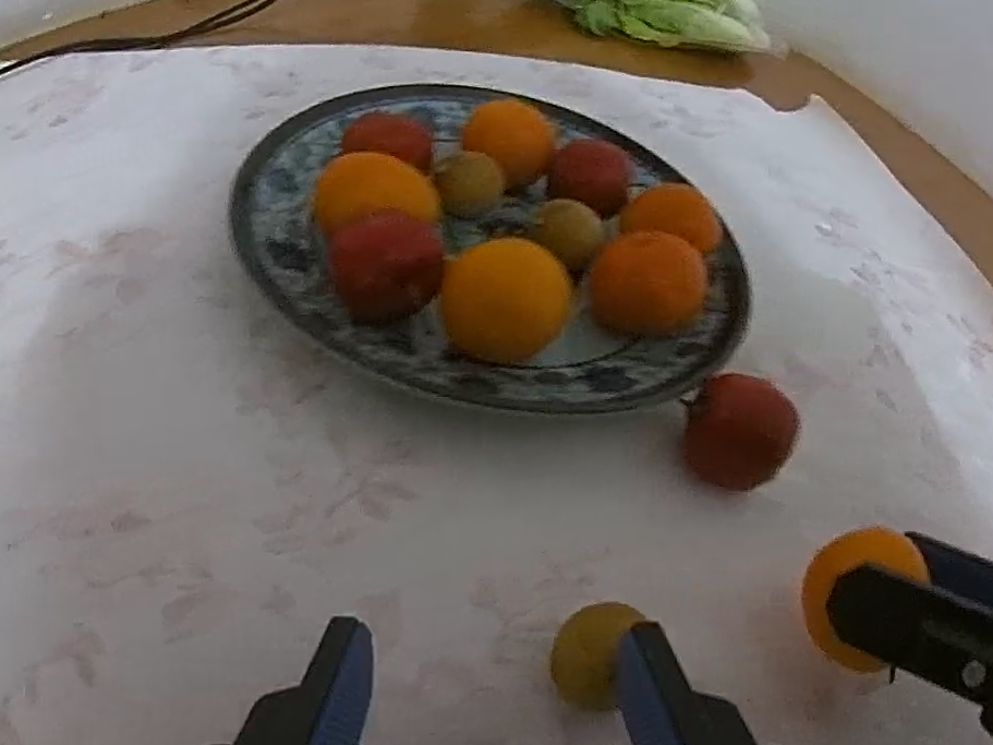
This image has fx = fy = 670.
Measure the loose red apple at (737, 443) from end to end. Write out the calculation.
Actual size ≈ 3.3 cm
Edge pixels: (726, 491), (754, 376)
Size in pixels = √((754 − 726)² + (491 − 376)²) = 118 px
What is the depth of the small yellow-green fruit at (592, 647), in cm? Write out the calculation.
Actual size ≈ 2.4 cm
Edge pixels: (569, 705), (611, 602)
Size in pixels = √((611 − 569)² + (705 − 602)²) = 111 px
Depth = focal length × actual size / size in pixels = 670 × 2.4 / 111 = 14.5 cm
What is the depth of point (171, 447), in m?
0.155
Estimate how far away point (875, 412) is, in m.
0.223
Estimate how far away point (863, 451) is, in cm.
21.0
